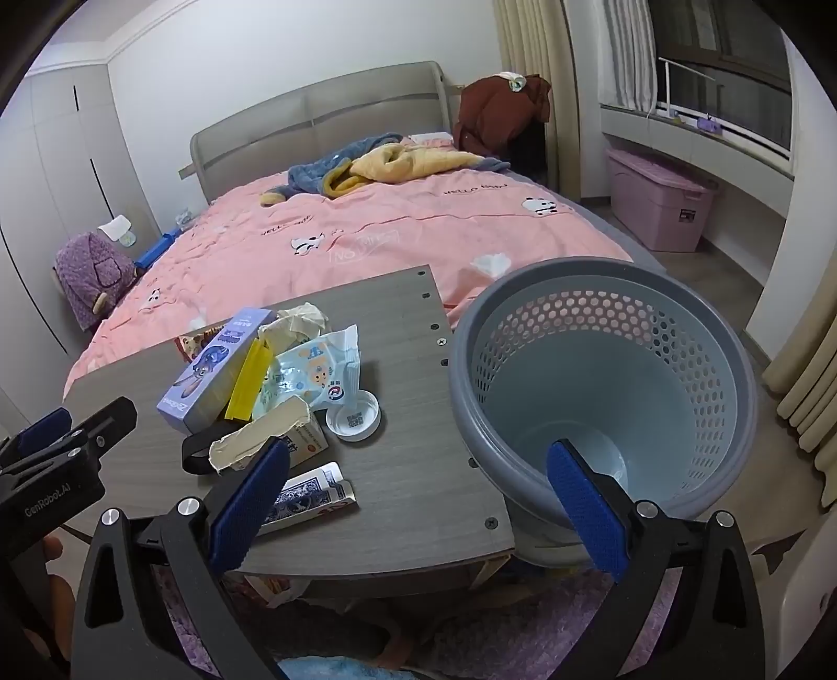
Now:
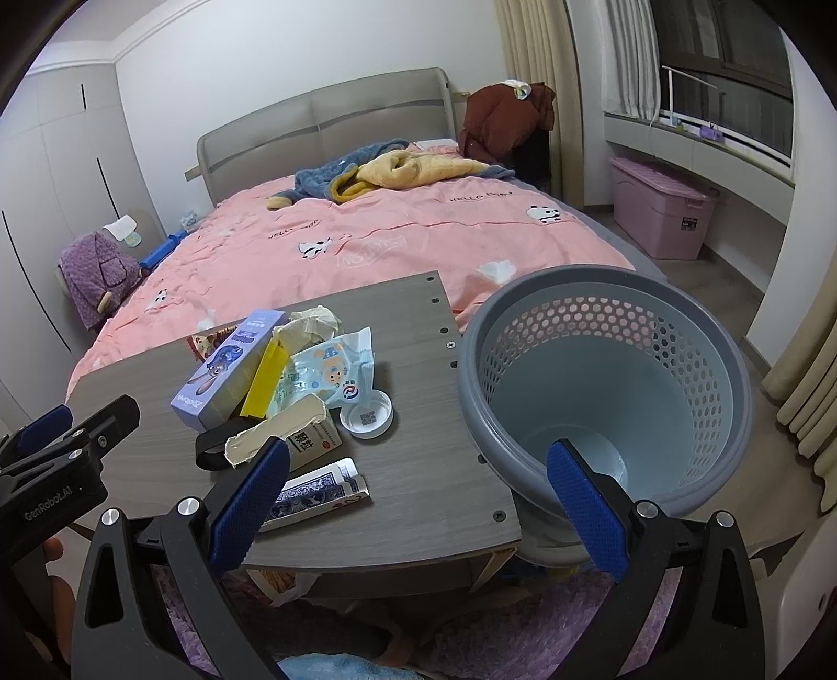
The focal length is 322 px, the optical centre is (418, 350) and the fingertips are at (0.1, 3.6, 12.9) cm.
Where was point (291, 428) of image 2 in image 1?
[275, 431]
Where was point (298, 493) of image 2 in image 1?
[284, 498]
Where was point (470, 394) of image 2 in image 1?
[460, 394]
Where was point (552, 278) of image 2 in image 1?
[548, 271]
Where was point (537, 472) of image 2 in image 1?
[529, 477]
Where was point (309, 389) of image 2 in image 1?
[294, 390]
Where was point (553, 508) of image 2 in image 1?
[547, 515]
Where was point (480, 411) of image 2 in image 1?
[471, 412]
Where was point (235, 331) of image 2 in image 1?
[221, 331]
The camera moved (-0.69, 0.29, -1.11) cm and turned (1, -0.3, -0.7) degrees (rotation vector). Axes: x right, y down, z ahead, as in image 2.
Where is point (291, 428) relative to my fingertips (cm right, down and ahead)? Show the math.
Match in image 1: (275, 431)
Lens distortion: too large to triangulate
Estimated depth ≈ 20.1 cm
Right of the camera ≈ -8.6 cm
Down from the camera ≈ 5.3 cm
Offset = (right, down, depth) − fingertips = (-8.6, 5.3, 20.1) − (0.1, 3.6, 12.9) = (-8.7, 1.7, 7.2) cm
Between the fingers? no
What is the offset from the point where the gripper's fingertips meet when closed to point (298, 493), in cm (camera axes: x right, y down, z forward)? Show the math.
Match in image 1: (284, 498)
Lens distortion: too large to triangulate
Estimated depth ≈ 18.7 cm
Right of the camera ≈ -7.9 cm
Down from the camera ≈ 9.4 cm
Offset = (right, down, depth) − fingertips = (-7.9, 9.4, 18.7) − (0.1, 3.6, 12.9) = (-8.0, 5.8, 5.8) cm
Between the fingers? no
